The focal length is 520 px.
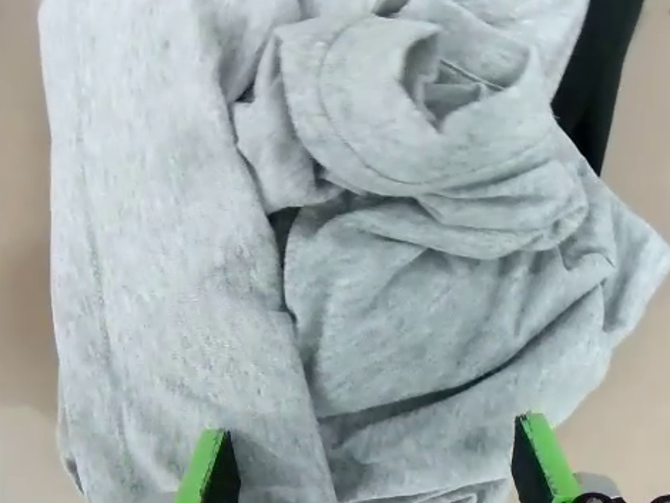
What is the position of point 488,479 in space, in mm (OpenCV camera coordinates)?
(49, 73, 149)

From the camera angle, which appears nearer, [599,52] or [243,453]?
[243,453]

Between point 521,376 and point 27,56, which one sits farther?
point 27,56

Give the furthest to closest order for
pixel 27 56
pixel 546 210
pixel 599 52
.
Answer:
pixel 27 56 > pixel 599 52 > pixel 546 210

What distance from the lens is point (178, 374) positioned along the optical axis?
14.0 centimetres

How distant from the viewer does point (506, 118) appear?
12.2 centimetres

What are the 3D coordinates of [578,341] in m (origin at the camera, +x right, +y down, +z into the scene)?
(0.074, 0.027, 0.143)

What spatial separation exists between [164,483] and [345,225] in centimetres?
9.3

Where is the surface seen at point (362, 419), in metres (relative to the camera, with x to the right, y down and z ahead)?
(0.008, 0.051, 0.151)

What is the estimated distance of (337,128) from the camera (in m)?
0.12

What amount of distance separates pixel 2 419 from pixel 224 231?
0.26 metres

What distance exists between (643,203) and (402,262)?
0.452 feet

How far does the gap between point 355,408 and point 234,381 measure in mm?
37

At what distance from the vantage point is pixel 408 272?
0.14 meters

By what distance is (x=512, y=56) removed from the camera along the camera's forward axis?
0.422 ft

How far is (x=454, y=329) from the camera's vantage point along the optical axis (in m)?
0.15

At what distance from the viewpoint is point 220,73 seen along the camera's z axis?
0.14m

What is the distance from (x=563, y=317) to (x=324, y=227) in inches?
3.10

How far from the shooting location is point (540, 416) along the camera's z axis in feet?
0.40

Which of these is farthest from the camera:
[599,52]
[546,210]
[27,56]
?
[27,56]

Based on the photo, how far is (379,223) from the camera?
0.442ft

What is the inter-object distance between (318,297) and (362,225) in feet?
0.07

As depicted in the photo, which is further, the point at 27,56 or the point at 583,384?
the point at 27,56
